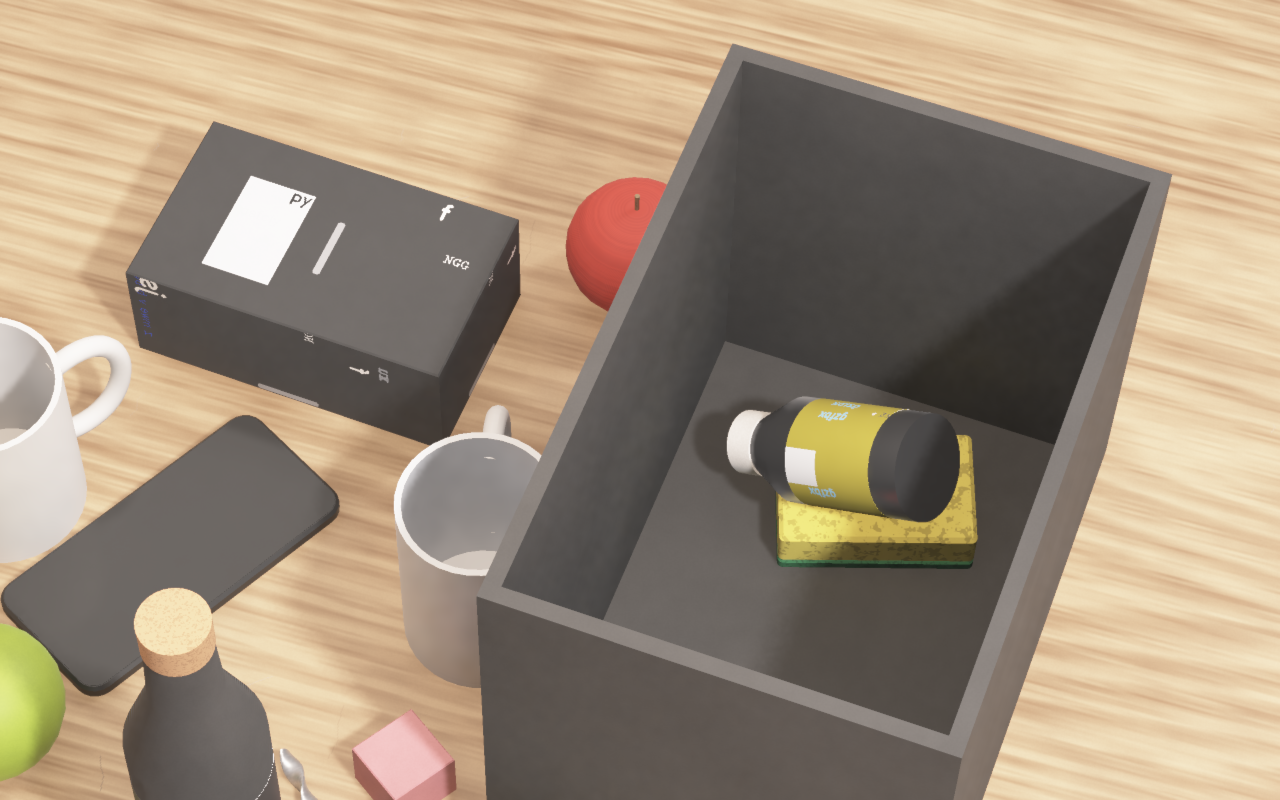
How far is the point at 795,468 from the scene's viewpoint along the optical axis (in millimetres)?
1548

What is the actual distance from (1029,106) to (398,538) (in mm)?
452

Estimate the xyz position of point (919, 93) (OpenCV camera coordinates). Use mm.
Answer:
(145, -159, 1760)

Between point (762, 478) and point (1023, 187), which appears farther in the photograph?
point (762, 478)

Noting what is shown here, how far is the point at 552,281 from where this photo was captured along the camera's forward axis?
169.1 centimetres

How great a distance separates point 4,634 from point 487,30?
1.479 feet

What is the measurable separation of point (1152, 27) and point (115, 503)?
59.8 cm

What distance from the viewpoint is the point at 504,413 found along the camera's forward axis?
1547mm

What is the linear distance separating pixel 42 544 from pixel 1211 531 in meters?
0.552

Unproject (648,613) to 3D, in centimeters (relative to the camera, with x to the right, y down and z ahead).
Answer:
(0.4, 9.9, 158.3)

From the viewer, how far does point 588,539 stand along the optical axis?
148.5 cm

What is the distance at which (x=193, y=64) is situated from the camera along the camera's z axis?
1763 mm

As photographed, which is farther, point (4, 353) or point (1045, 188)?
point (4, 353)

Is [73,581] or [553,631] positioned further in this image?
[73,581]

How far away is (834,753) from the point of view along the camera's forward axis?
133.4cm

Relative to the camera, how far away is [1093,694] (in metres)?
1.567

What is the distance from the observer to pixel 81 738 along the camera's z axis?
154.6 centimetres
